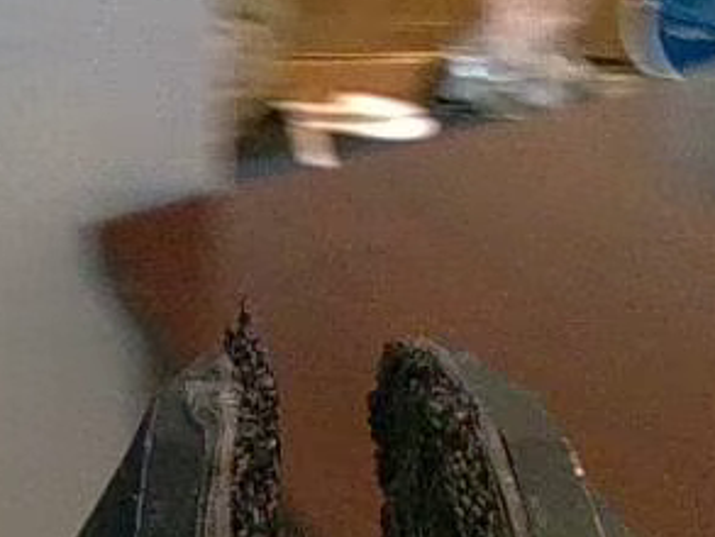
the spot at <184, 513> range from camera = 8 cm
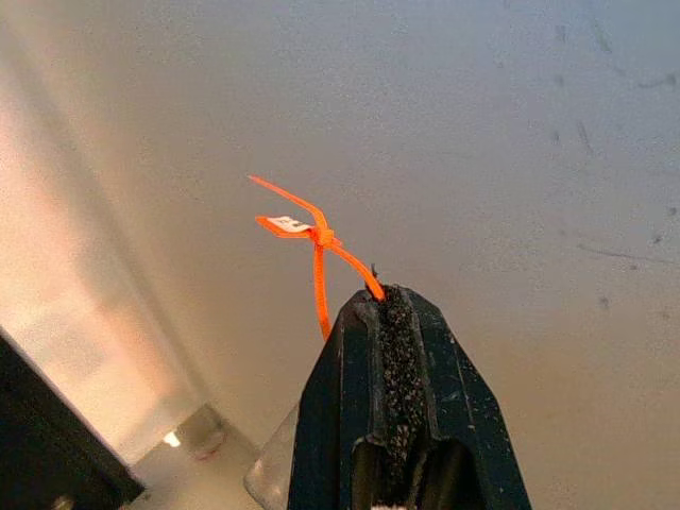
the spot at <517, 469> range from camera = 7 cm
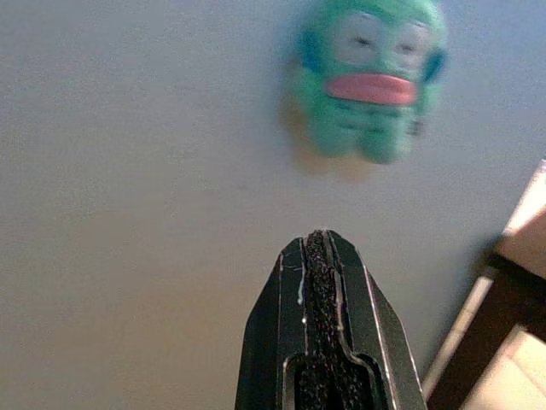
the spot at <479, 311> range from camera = 34 cm
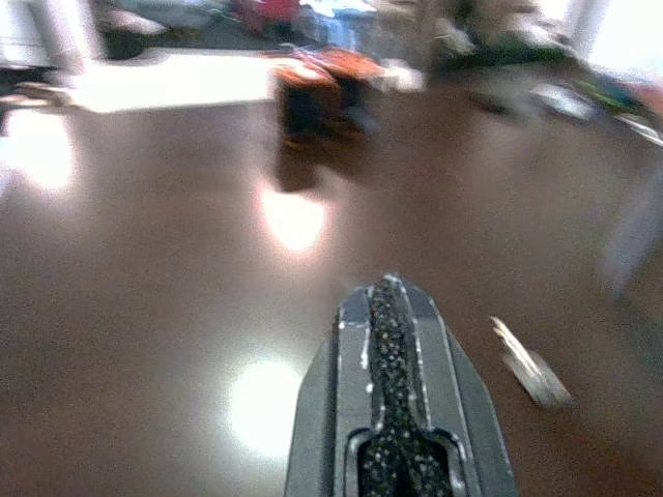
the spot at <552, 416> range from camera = 25 cm
